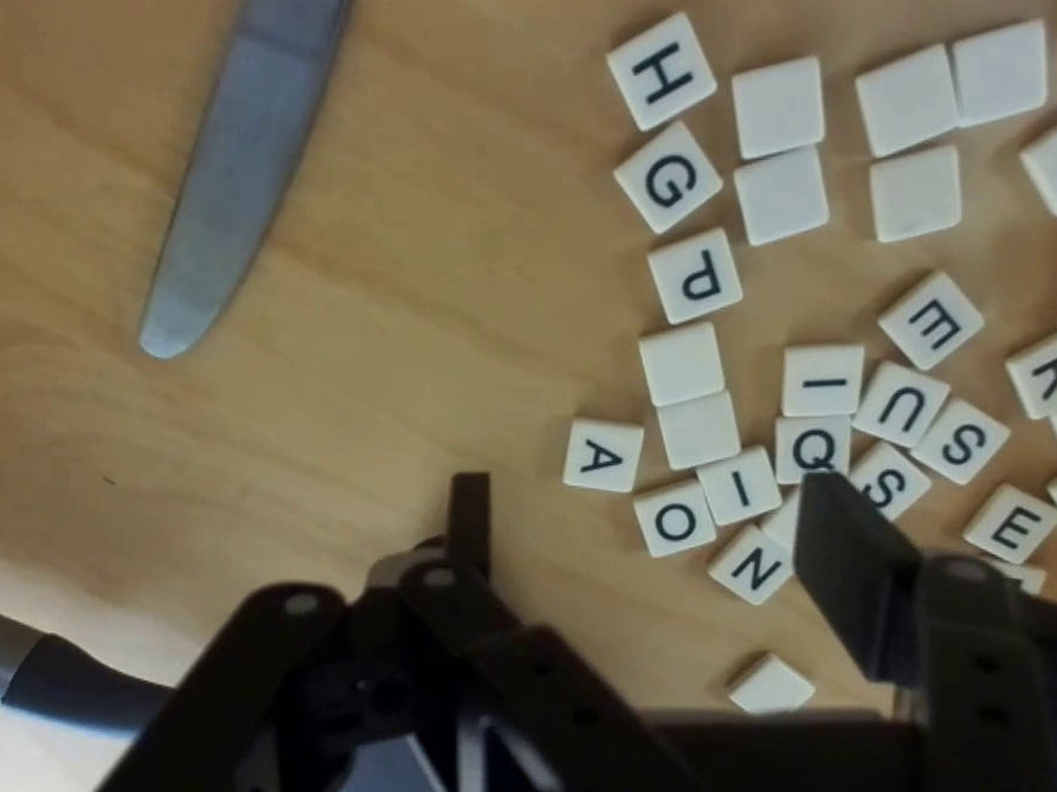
**Question:** How wide do my fingers need to spread to hold the block?
(A) 5 centimeters
(B) 8 centimeters
(C) 3 centimeters
(D) 2 centimeters
**Answer:** D

**Question:** Along the viewing direction, how far away is the table knife?
(A) 6 centimeters
(B) 20 centimeters
(C) 13 centimeters
(D) 8 centimeters
**Answer:** B

